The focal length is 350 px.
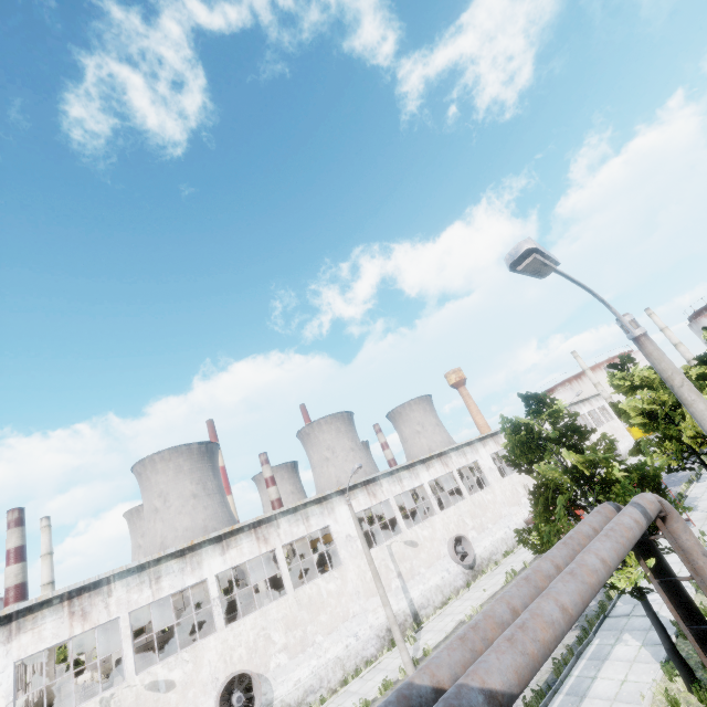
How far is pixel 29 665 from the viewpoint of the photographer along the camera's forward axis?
74.0ft

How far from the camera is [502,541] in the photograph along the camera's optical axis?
31312 millimetres

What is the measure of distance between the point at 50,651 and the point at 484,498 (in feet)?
122

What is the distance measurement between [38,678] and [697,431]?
45.8 metres

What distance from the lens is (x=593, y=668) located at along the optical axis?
12.7m

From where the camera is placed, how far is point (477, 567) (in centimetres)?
2862

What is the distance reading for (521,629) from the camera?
5457mm

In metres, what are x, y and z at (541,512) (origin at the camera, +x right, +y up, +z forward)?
(6.26, -5.27, 11.74)

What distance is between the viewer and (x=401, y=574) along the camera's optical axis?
25.1 m

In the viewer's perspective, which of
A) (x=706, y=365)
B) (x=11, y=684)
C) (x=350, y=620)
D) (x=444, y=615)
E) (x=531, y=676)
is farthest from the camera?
(x=706, y=365)

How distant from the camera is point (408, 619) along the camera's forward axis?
23703mm

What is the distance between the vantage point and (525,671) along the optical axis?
4.95 m

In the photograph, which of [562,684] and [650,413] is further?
[650,413]

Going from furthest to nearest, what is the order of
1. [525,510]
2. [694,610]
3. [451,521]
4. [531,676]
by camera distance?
1. [525,510]
2. [451,521]
3. [694,610]
4. [531,676]

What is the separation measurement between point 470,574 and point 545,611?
1043 inches

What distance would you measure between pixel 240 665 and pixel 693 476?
35.5 metres

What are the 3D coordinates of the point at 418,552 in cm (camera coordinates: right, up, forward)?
(488, -1506, 2670)

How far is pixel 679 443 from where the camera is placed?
2114 centimetres

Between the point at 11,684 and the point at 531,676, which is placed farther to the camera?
the point at 11,684

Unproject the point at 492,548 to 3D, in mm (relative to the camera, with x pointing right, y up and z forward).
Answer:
(11913, -16754, 30375)

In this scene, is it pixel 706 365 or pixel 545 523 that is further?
pixel 706 365

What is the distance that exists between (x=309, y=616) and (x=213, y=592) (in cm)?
589

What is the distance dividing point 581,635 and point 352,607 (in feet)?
42.9
